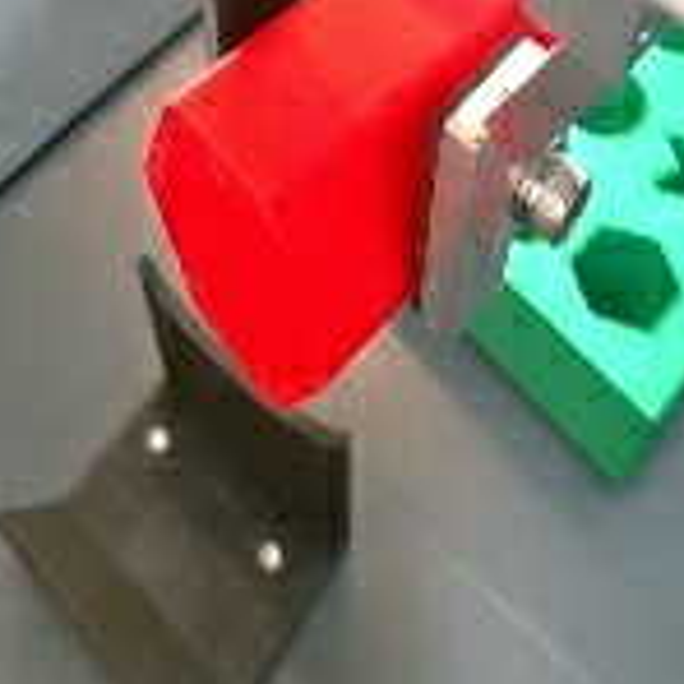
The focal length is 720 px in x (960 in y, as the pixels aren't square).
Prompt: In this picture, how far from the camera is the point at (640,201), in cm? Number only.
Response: 37.9

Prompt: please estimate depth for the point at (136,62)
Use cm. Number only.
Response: 50.3

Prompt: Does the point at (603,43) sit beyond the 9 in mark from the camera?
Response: no

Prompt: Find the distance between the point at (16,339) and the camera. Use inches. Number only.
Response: 15.8

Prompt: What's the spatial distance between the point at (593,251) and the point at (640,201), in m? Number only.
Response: 0.031

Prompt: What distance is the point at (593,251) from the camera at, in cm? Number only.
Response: 37.9

